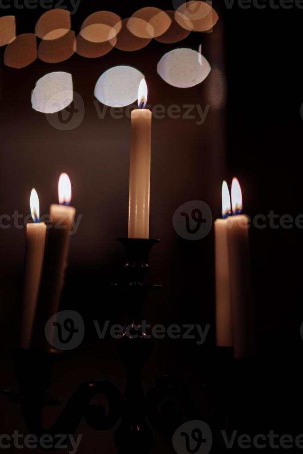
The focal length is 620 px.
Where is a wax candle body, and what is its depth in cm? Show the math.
Pixel: (53, 270)
Edges: (39, 349), (64, 206)
Span in pixels = √((64 - 39)² + (349 - 206)²) = 145 px
Actual span ≈ 14.5 cm
Distance from the camera = focal length × actual span / span in pixels = 620 × 14.5 / 145 = 62.0 cm
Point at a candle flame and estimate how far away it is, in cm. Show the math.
Pixel: (225, 201)
Edges: (224, 180), (226, 217)
Span in pixels = √((226 - 224)² + (217 - 180)²) = 37 px
Actual span ≈ 4.5 cm
Distance from the camera = focal length × actual span / span in pixels = 620 × 4.5 / 37 = 75.4 cm
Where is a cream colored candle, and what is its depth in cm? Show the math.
Pixel: (240, 277)
Edges: (235, 178), (244, 356)
Span in pixels = √((244 - 235)² + (356 - 178)²) = 178 px
Actual span ≈ 18.9 cm
Distance from the camera = focal length × actual span / span in pixels = 620 × 18.9 / 178 = 65.8 cm
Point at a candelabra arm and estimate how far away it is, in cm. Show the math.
Pixel: (74, 407)
Edges: (15, 377), (116, 421)
Span in pixels = √((116 - 15)² + (421 - 377)²) = 110 px
Actual span ≈ 11.4 cm
Distance from the camera = focal length × actual span / span in pixels = 620 × 11.4 / 110 = 64.3 cm
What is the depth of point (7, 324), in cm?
112.5
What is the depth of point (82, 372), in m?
1.11
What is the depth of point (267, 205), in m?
1.08
